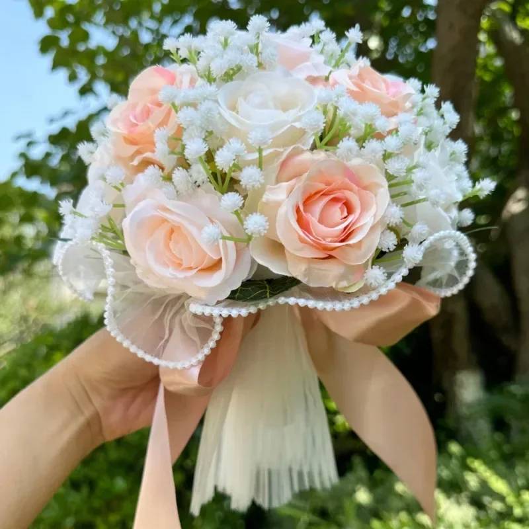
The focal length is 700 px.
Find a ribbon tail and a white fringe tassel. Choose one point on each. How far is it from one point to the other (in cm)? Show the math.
Ribbon tail: at (384, 414), depth ≈ 47.6 cm
White fringe tassel: at (266, 422), depth ≈ 47.7 cm
Difference across the image ≈ 8.0 cm
Depth difference = 47.7 - 47.6 = 0.1 cm
Total distance = √(difference across the image² + depth difference²) = √(8.0² + 0.1²) = 8.0 cm
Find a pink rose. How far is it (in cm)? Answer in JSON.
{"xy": [323, 219], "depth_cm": 36.6}
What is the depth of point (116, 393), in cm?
50.5
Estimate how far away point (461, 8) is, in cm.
59.3
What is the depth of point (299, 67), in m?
0.394
